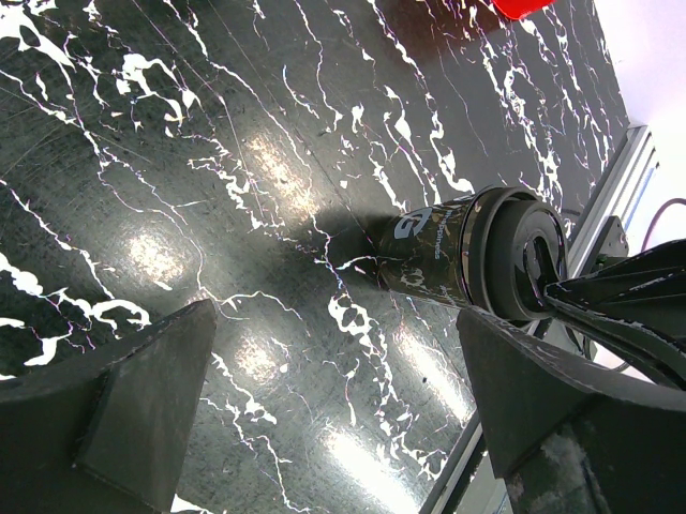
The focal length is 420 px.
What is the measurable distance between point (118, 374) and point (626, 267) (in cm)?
24.9

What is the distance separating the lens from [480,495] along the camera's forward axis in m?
0.408

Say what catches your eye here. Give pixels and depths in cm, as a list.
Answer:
- coffee cup (429, 252): 26.8 cm

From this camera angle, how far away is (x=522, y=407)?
0.327 feet

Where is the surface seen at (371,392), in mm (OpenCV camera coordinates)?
(21, 102, 325)

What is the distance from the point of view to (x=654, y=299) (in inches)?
8.25

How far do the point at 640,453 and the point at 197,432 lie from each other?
0.774ft

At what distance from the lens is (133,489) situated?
0.298ft

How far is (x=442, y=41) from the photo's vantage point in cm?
37.3

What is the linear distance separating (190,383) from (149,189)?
142 mm

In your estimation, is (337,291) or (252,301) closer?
(252,301)

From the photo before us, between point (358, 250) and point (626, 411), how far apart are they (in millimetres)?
256

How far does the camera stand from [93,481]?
0.076 meters

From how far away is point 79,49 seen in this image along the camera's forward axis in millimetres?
208

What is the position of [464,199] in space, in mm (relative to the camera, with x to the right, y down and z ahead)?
(75, -38, 262)

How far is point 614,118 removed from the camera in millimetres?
601

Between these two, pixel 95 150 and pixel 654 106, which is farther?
pixel 654 106
